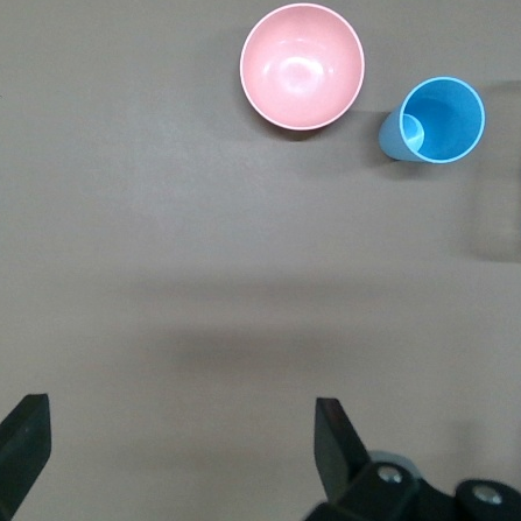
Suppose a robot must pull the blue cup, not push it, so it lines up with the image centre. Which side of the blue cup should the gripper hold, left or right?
left
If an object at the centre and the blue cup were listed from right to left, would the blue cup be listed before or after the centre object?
before
